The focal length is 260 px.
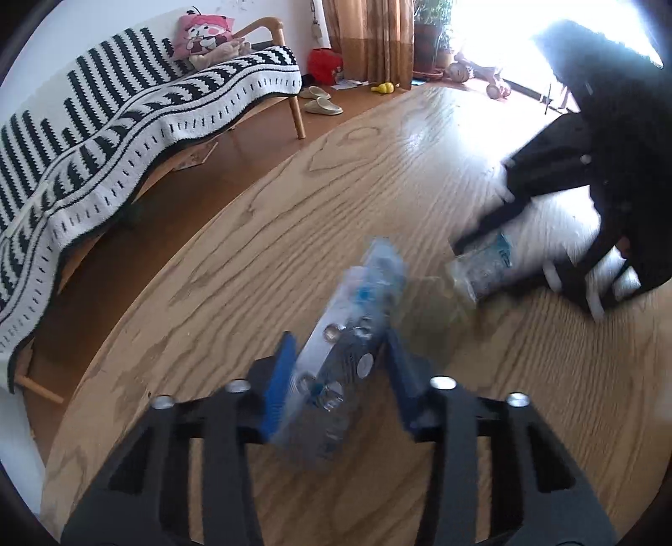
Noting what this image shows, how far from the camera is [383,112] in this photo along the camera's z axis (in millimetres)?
292

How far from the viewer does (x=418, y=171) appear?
8.31 inches

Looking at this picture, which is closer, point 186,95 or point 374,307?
point 374,307

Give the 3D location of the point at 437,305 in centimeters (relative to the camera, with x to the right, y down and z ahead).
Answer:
(5.8, 1.9, 14.0)

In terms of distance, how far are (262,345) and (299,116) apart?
3.915 feet

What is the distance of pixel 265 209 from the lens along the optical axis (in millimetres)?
195

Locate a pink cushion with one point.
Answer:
[201, 33]

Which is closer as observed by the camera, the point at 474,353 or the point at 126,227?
the point at 474,353

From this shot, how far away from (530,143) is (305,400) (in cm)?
19.5

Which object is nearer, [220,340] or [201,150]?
[220,340]

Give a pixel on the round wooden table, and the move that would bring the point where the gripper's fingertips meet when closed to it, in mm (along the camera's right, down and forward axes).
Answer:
(251,234), offset (-62, -62, 50)

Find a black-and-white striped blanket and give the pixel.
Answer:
(125,125)

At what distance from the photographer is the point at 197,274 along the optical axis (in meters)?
0.164

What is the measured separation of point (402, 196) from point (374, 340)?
12.8 centimetres

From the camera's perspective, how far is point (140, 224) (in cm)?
92.4

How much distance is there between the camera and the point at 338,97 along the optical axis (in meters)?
1.494

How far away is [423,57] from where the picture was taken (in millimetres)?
1635

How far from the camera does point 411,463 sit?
3.70 inches

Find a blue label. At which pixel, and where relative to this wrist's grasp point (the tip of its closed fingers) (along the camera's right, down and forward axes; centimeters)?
(357, 306), offset (0.9, -2.0, -1.9)

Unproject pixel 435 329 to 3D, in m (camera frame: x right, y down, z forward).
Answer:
(0.054, 0.032, 0.132)

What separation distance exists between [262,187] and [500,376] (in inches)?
8.86
